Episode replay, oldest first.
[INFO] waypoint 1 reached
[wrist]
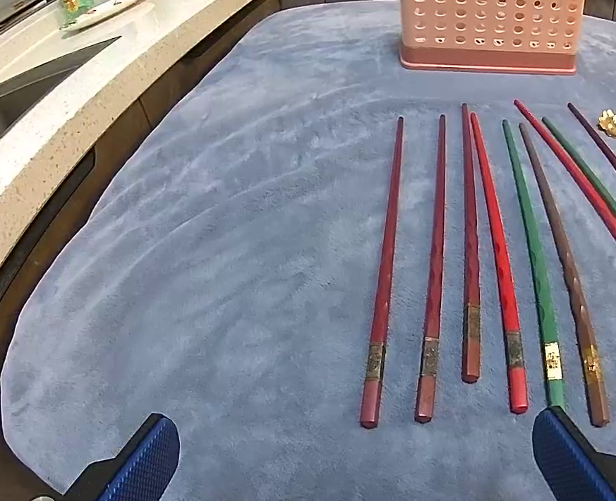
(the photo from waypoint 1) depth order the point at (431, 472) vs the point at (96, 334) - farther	the point at (96, 334)
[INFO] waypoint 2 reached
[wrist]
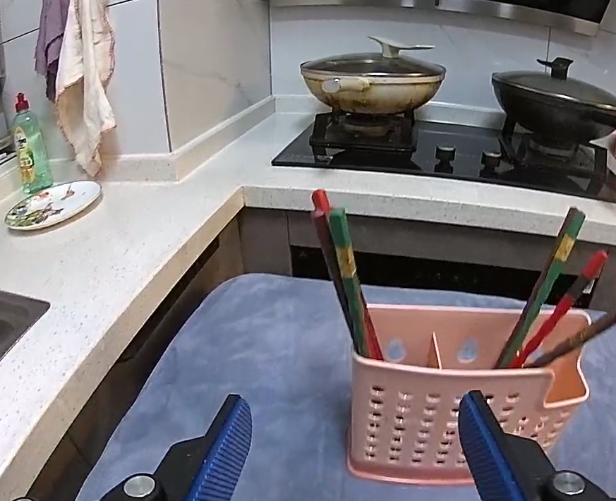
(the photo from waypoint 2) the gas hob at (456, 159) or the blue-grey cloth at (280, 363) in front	the blue-grey cloth
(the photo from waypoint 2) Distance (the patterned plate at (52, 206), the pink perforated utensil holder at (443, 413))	74.7 cm
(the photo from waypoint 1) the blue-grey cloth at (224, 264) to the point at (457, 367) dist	14.2 cm
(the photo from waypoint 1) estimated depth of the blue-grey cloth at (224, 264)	25.0 cm
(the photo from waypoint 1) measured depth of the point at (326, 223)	25.8 cm
